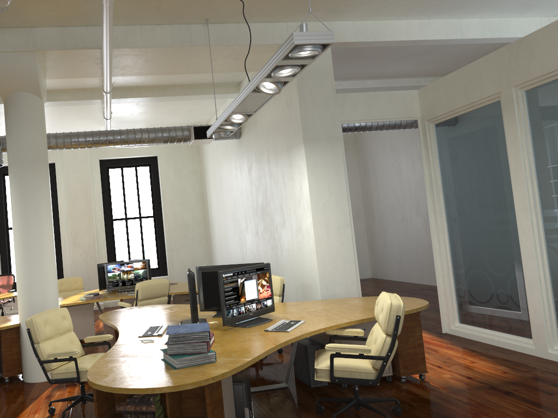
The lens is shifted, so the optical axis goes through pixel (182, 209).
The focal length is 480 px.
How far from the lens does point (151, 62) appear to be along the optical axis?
269 inches

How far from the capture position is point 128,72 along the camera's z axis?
23.4 feet

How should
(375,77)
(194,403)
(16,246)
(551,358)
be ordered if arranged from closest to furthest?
(194,403) → (551,358) → (16,246) → (375,77)

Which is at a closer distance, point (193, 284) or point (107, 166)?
point (193, 284)

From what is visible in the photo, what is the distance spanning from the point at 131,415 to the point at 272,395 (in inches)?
78.8

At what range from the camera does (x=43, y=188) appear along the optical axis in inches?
248

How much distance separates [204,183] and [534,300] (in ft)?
28.3

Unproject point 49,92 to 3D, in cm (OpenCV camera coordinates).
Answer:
(-237, -209, 862)

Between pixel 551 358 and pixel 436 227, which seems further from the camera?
pixel 436 227

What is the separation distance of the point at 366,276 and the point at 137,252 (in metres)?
9.97

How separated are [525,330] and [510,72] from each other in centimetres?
288

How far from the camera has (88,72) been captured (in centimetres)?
697

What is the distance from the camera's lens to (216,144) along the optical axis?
1142cm

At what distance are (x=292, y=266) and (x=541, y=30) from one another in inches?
161

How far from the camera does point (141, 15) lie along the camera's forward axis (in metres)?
6.02

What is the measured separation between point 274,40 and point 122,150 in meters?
7.16

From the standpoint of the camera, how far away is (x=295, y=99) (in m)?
6.68

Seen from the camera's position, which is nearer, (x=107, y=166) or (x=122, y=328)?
(x=122, y=328)

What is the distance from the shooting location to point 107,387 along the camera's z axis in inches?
120

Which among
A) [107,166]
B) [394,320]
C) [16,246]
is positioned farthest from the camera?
[107,166]

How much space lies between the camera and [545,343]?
5127 mm

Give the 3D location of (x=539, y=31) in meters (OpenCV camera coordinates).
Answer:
(3.63, -1.80, 4.90)

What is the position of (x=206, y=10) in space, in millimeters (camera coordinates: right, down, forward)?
(297, -2486, 6032)
